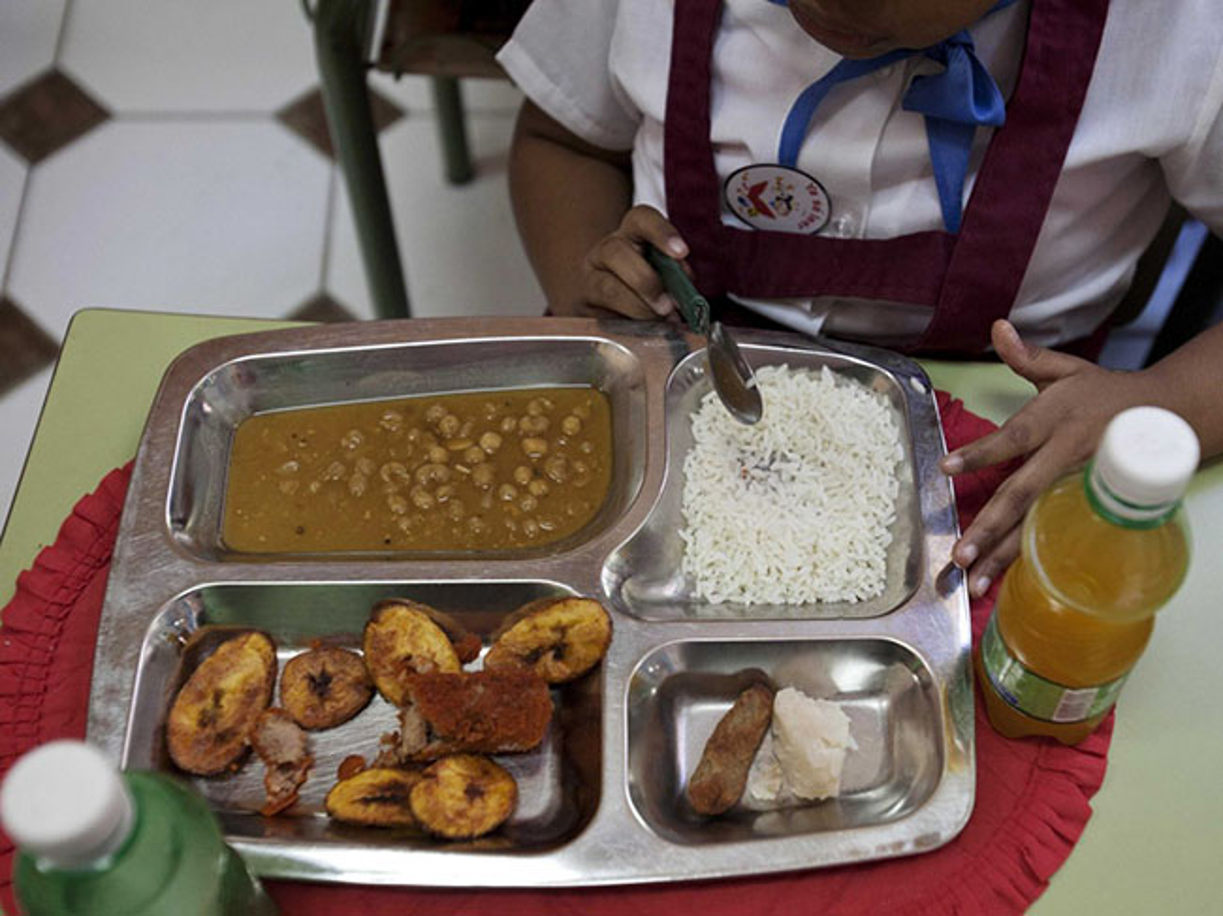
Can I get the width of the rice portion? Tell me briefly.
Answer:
Around 9.8 cm across.
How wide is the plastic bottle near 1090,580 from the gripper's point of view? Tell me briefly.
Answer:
Probably around 5.3 cm.
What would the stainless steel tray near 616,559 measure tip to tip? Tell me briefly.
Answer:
Somewhere around 36.3 cm.
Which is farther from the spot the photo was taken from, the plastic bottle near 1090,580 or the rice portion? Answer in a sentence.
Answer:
That's the rice portion.
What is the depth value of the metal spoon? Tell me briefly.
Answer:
Roughly 81.3 cm from the viewpoint.
